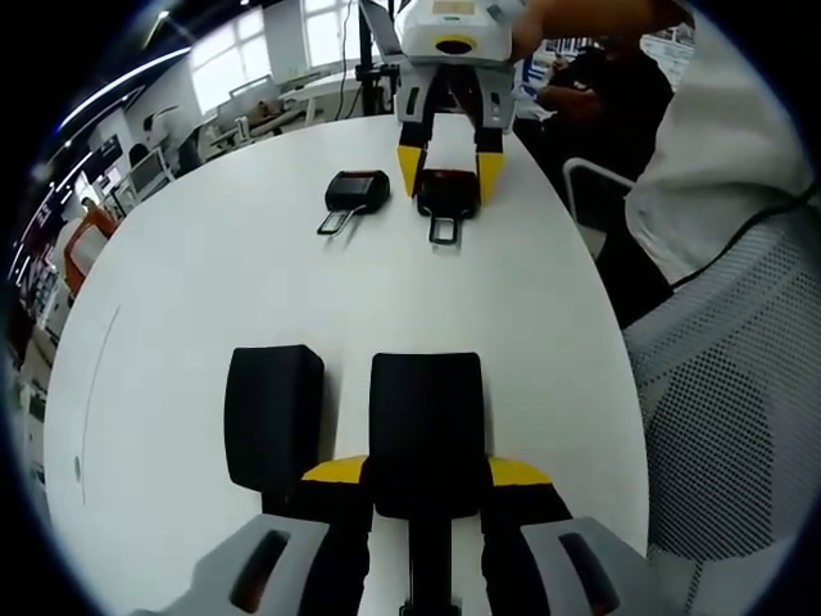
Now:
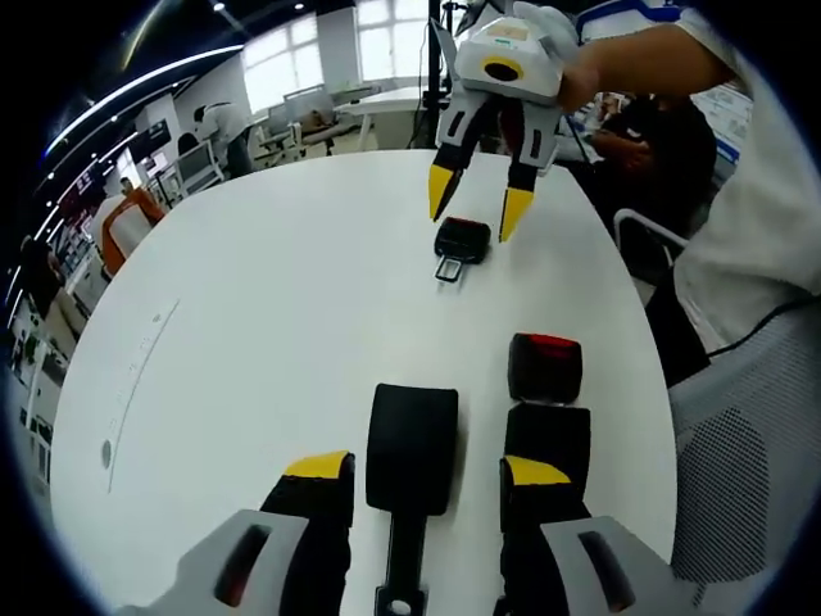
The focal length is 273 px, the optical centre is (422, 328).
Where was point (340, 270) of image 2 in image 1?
[240, 238]
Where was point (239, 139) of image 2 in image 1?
[188, 141]
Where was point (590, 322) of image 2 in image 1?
[508, 250]
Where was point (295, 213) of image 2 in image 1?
[215, 197]
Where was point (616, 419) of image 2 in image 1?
[548, 361]
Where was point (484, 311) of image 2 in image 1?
[372, 251]
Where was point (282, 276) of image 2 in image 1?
[194, 256]
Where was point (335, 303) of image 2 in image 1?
[230, 270]
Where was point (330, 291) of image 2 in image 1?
[228, 260]
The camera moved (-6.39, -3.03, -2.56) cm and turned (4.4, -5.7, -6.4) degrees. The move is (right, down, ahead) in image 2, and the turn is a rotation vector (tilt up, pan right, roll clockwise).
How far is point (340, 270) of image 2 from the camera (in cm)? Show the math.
In image 1: (240, 238)
Lens distortion: too large to triangulate
Depth by eye ≈ 26.5 cm
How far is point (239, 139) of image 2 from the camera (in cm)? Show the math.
In image 1: (188, 141)
Lens distortion: too large to triangulate
Depth by eye ≈ 184.9 cm
